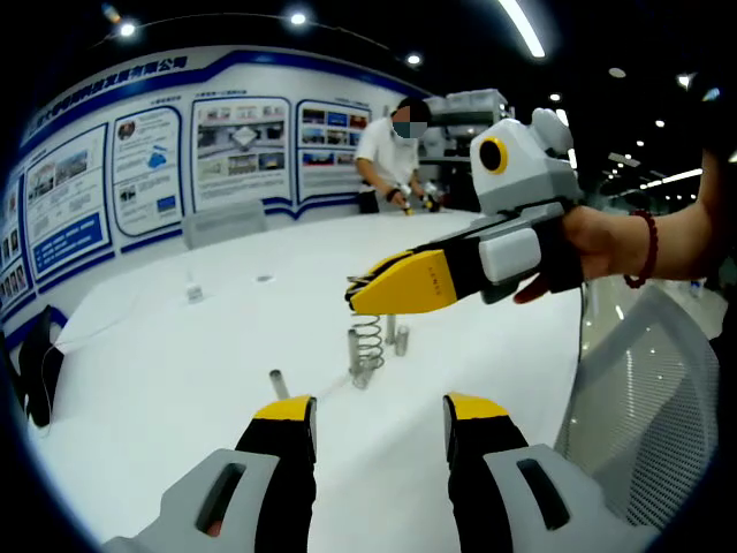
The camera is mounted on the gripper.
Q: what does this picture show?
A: a fisheye view of a white table with a spring and some metal pins on it, while a hand-held gripper with yellow tips reaches in from the right.
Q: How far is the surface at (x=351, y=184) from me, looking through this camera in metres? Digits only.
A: 2.63
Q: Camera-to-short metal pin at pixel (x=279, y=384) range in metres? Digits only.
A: 0.19
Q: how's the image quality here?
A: a bit soft, with strong fisheye distortion
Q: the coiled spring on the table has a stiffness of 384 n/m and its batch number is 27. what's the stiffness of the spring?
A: 384 n/m
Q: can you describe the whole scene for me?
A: a large white table holds a coiled spring and several small metal cylinders, with a gripper's yellow-tipped jaws at the bottom and another gripper held by someone on the right. behind it, a person in a white top stands at the far side of the table near a wall covered in blue and white display panels. the room has a dark ceiling with bright lights, and there's a mesh chair on the right.
